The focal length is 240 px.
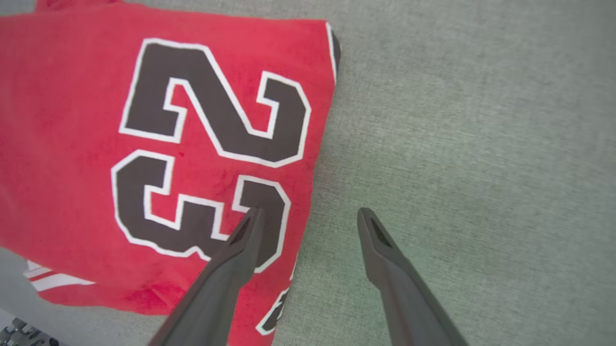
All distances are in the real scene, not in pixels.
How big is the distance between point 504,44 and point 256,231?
0.551 ft

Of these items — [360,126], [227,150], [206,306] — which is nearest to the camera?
[206,306]

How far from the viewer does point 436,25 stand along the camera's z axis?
0.439ft

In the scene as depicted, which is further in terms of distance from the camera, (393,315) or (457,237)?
(457,237)

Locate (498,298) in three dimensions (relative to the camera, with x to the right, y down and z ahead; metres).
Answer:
(0.106, 0.070, 0.126)

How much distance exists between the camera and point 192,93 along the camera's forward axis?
0.10 metres

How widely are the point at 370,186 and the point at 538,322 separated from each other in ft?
0.40

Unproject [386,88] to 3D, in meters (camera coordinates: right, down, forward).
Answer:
(0.045, -0.047, 0.134)

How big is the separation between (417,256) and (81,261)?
0.17 m

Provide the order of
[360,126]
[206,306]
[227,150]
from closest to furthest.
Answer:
1. [206,306]
2. [227,150]
3. [360,126]

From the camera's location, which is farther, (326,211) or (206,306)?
(326,211)

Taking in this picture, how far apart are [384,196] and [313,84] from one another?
7.2cm

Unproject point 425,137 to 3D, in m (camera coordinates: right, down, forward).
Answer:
(0.066, -0.019, 0.132)

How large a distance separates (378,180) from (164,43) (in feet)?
0.41

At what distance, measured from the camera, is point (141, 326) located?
0.495ft

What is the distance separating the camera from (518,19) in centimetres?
13.1

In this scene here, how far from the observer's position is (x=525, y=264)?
125 mm

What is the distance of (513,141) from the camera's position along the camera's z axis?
128mm

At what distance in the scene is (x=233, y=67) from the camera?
101 mm

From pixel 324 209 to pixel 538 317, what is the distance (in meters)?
0.13

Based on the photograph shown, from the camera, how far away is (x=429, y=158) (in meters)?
0.13

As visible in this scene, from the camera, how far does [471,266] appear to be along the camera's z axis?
0.13m

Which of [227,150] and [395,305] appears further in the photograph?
[227,150]
